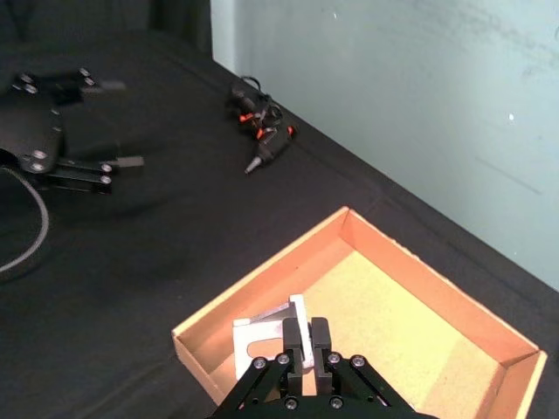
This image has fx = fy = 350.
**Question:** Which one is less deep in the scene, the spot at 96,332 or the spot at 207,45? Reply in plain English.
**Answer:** I'd say the spot at 96,332.

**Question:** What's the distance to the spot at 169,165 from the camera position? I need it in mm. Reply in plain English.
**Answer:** The depth is 406 mm.

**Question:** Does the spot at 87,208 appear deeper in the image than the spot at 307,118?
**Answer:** Nope

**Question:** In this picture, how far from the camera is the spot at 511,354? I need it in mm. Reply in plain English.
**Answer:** Roughly 283 mm from the viewpoint.

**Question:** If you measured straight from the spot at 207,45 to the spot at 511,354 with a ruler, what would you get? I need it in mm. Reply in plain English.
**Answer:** Looks like 893 mm.

